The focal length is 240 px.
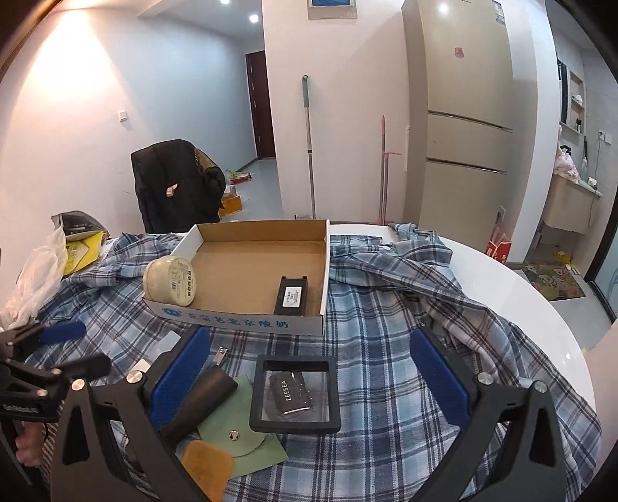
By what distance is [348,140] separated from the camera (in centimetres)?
146.1

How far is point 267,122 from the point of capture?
378.6 cm

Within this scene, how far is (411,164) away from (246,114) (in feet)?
11.412

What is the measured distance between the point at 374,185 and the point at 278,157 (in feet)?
2.391

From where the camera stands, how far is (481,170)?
951 mm

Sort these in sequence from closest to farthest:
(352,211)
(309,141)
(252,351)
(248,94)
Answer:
(252,351), (309,141), (352,211), (248,94)

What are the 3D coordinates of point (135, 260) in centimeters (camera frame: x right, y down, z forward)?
(-33.0, 0.4, 36.7)

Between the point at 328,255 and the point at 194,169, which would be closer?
the point at 328,255

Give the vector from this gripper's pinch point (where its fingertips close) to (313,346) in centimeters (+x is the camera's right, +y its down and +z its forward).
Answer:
(0.5, 5.9, 11.6)

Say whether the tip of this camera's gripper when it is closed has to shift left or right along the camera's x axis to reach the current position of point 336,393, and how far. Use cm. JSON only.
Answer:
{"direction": "right", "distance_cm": 2.1}

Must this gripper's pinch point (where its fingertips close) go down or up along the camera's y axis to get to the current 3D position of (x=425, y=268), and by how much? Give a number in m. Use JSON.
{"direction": "up", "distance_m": 0.023}

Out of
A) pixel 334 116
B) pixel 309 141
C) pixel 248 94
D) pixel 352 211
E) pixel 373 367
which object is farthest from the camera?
pixel 248 94

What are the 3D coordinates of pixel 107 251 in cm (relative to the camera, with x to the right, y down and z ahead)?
(-47.5, -1.5, 41.4)

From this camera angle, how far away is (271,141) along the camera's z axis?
3989 mm

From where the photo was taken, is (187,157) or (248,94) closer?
(187,157)

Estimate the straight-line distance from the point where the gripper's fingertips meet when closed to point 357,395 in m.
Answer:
0.117

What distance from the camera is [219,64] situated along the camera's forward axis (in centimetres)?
244.4

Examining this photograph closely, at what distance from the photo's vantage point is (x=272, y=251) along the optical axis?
38.0 centimetres

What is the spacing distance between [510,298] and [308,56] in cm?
168.1

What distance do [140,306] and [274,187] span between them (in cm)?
274.8

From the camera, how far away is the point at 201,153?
4.344 feet

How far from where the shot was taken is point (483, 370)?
17.4cm

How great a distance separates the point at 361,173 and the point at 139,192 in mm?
1544

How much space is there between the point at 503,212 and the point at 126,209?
296.3cm

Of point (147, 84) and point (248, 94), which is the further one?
point (248, 94)

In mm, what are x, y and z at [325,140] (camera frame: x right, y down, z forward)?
(116, -811, 1491)

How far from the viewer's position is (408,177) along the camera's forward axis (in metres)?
1.431
